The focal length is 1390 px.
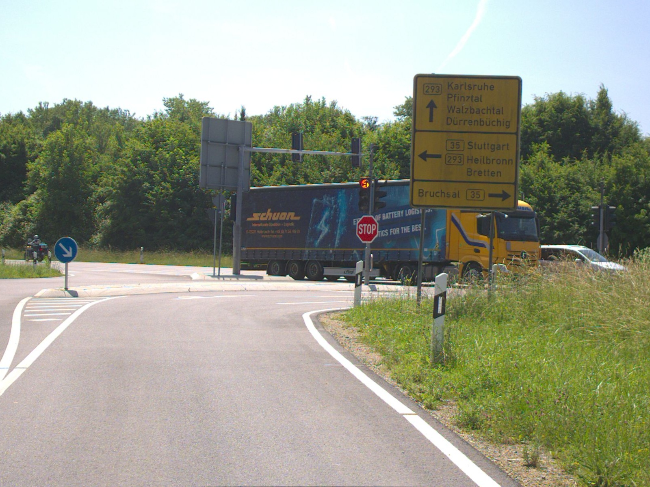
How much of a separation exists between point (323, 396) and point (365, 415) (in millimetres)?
1234

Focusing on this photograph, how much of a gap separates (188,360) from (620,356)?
474 centimetres

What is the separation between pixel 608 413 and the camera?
11.2 meters

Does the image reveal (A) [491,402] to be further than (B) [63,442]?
Yes

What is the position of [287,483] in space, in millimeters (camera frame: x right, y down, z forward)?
(-218, 1384, 8078)

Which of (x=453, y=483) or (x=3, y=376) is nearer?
(x=453, y=483)

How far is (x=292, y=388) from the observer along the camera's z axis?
42.0ft

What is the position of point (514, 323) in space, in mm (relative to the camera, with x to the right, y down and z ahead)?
(2830, 1186, 20851)

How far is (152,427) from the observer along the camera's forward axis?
400 inches

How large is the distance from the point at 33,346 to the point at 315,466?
347 inches

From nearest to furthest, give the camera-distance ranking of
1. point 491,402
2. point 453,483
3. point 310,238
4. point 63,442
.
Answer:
point 453,483, point 63,442, point 491,402, point 310,238

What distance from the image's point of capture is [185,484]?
802cm

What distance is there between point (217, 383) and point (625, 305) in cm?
621

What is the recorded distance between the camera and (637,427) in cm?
1009

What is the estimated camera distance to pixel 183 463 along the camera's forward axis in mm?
8628

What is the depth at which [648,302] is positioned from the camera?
669 inches

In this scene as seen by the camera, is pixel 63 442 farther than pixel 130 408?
No

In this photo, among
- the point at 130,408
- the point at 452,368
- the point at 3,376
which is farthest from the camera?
the point at 452,368

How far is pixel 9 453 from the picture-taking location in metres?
8.92

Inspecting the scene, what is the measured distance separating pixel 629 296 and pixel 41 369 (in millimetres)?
7913

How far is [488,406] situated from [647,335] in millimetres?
5030

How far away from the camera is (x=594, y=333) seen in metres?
17.9

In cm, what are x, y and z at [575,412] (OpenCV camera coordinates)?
(181, 122, 1014)
